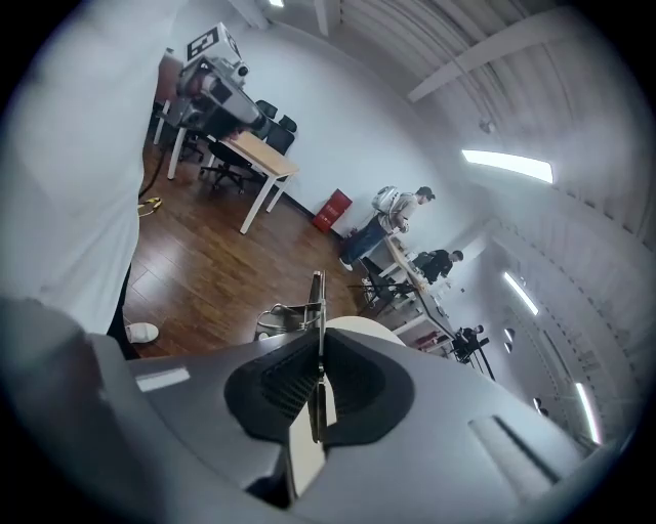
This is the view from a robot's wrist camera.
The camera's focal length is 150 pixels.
In this image, the depth of the point at [468, 246] is roughly 2.0m.
From the viewpoint of this photo, the point at [257, 308] is 0.9m away.
The vector from the point at [414, 336] to the point at [257, 308] has a length of 2.3m.
The distance separating the point at [445, 266] and the point at [468, 246] is roughly 0.7m.
Taking depth into account, the point at [393, 322] and the point at [318, 190] are 2.1m apart.
The estimated depth of the point at [393, 322] from the camera is 1.9m.
Relative to the camera, the point at [440, 213] sits at a depth of 2.0m.
